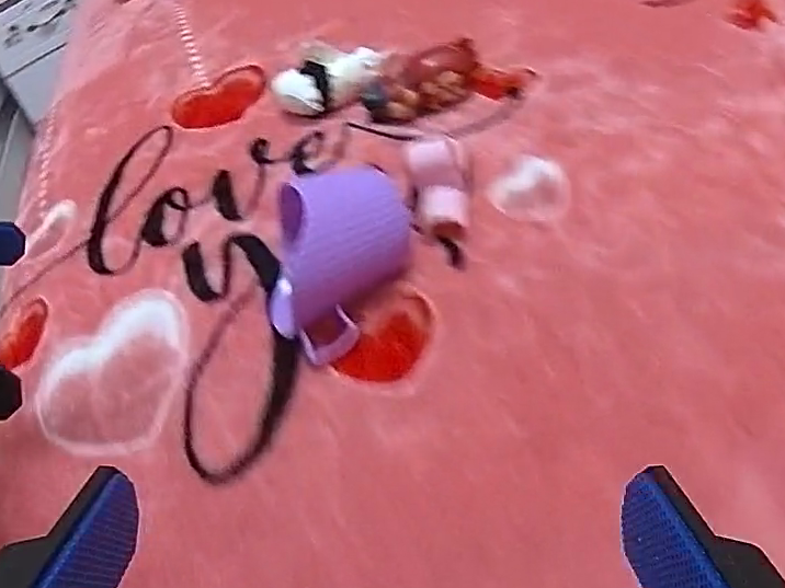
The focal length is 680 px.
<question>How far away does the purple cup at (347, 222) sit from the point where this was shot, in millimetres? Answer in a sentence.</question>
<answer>Measured from the camera, the purple cup at (347, 222) is 311mm away.</answer>
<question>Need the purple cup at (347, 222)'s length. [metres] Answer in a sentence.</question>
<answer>From one end to the other, the purple cup at (347, 222) is roughly 0.094m.</answer>
